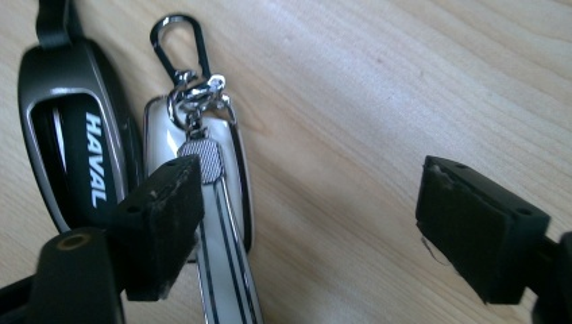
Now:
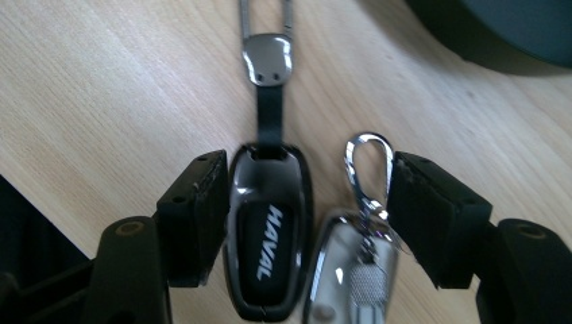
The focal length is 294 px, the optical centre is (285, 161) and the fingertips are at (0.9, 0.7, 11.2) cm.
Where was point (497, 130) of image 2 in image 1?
out of view
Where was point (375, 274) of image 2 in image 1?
[207, 148]
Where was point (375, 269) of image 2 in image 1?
[205, 142]
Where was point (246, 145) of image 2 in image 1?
[32, 47]
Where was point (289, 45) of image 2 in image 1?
out of view
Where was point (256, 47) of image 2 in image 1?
out of view
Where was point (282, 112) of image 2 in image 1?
[64, 7]
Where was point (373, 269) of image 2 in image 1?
[202, 143]
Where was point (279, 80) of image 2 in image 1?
out of view
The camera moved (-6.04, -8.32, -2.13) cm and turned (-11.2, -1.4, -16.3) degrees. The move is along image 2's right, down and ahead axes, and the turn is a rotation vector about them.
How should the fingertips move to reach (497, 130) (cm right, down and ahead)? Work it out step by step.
In image 1: out of view, so can't triangulate
Depth by eye ≈ 13.1 cm
Right of the camera = (x − centre x) × depth / focal length = (497 − 285) × 13.1 / 294 = 9.4 cm
Down from the camera = (y − centre y) × depth / focal length = (130 − 161) × 13.1 / 294 = -1.4 cm
Offset = (right, down, depth) − fingertips = (9.4, -1.4, 13.1) − (0.9, 0.7, 11.2) = (8.5, -2.1, 1.9) cm
Between the fingers? no
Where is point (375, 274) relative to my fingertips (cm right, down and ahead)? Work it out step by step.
In image 1: (207, 148)
Lens distortion: small
With the camera's turn undone = (207, 148) rotated by (11.2, 1.4, 16.3) degrees = (227, 69)
Shift in y = 69 − 274 = -205 px
Pixels from centre = 69 − 161 = -92 px
Depth = (focal length × move down − pixels from centre × move ahead) / shift = (294 × (-8.32) − (-92) × (-2.13)) / (-205) = (-2446.08 − 195.96) / (-205) = -2642.04 / (-205) = 12.9 cm
Right of the camera = (x − centre x) × depth / focal length = (375 − 285) × 12.9 / 294 = 3.9 cm
Down from the camera = (y − centre y) × depth / focal length = (274 − 161) × 12.9 / 294 = 5.0 cm
Offset = (right, down, depth) − fingertips = (3.9, 5.0, 12.9) − (0.9, 0.7, 11.2) = (3.0, 4.3, 1.7) cm
Between the fingers? no
